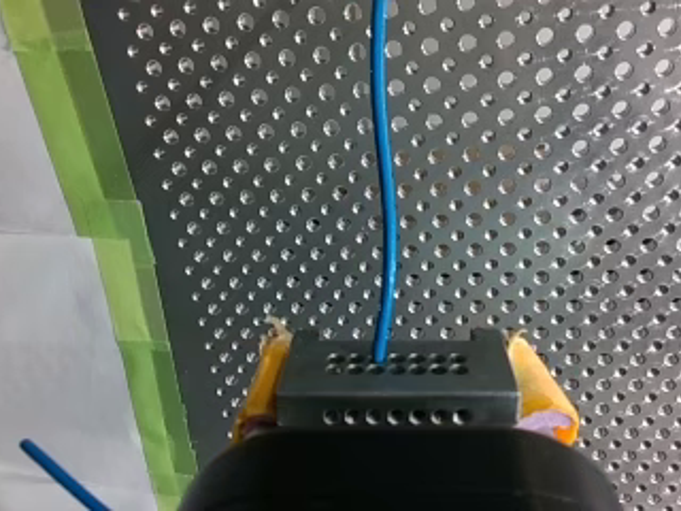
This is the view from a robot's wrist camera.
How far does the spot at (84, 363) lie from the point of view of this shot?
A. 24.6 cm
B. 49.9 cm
B.
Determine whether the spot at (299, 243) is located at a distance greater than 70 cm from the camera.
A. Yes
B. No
B.
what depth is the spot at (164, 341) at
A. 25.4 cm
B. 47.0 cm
B.
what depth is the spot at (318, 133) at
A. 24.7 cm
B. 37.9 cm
B.
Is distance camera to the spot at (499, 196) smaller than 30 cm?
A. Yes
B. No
B.
